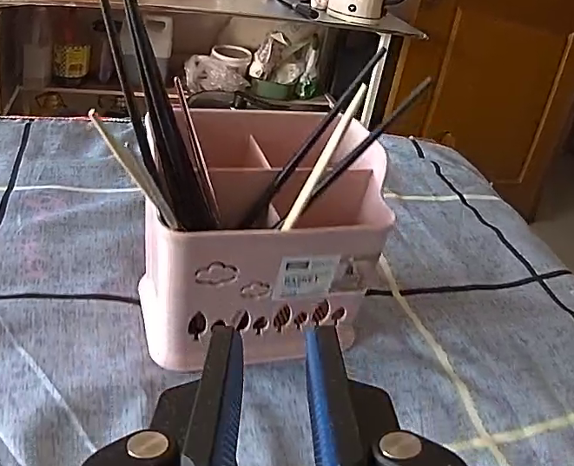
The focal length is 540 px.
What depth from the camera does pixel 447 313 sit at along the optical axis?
43.0cm

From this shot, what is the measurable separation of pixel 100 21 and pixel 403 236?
4.310 feet

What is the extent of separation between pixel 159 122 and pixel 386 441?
0.24 meters

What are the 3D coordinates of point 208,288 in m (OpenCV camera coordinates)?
(-0.046, 0.033, 0.310)

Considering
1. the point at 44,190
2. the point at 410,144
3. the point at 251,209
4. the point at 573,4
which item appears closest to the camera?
the point at 251,209

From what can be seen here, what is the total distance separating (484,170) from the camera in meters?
1.85

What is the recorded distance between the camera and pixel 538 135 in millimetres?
1823

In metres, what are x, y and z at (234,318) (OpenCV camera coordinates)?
(-0.034, 0.054, 0.338)

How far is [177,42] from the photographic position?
1597 mm

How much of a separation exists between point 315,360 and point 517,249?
485 millimetres

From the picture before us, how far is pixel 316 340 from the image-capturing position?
115mm

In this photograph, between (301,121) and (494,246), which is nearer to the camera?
(301,121)

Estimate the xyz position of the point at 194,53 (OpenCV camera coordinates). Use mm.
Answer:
(-302, -582, 1652)

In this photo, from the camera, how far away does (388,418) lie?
3.61 inches

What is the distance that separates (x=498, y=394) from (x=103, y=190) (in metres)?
0.39

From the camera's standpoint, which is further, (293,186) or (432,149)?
(432,149)

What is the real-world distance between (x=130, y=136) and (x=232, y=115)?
0.27 metres

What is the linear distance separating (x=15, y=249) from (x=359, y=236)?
0.27 meters

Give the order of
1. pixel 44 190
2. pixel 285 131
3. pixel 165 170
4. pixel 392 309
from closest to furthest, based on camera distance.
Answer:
pixel 165 170 → pixel 285 131 → pixel 392 309 → pixel 44 190

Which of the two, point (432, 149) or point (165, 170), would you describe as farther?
point (432, 149)

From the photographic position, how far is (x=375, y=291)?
17.26 inches

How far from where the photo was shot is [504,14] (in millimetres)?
1483

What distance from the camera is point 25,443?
0.26m
